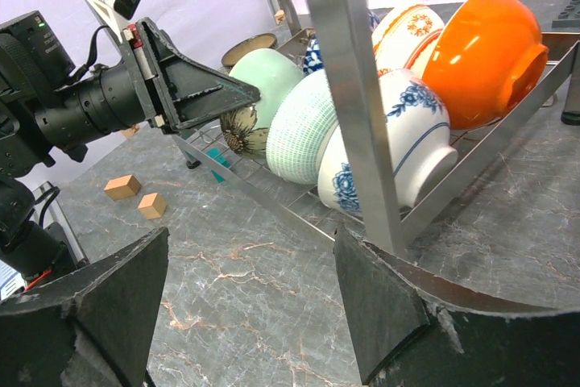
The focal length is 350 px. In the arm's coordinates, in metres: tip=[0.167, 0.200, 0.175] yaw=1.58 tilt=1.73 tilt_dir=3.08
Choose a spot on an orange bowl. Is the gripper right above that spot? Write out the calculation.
Orange bowl: at (485, 68)
Going straight down, the gripper lands at: (342, 377)
Offset right in the picture ≈ 0.162 m
Offset up in the picture ≈ 0.150 m
Picture right, in the arm's axes = (cos(yaw), sin(yaw)) = (cos(1.58), sin(1.58)) = (-0.009, 1.000)
Picture up, in the arm's axes = (-sin(yaw), cos(yaw)) = (-1.000, -0.009)
Move = offset right × picture right + offset up × picture up = 0.162 × (-0.009, 1.000) + 0.150 × (-1.000, -0.009) = (-0.151, 0.161) m
Target = tip + move = (0.167, 0.200) + (-0.151, 0.161) = (0.016, 0.361) m
Length of the move = √((-0.151)² + 0.161²) = 0.221 m
Lined up (within 0.02 m)? 0.221 ≥ 0.02, so no
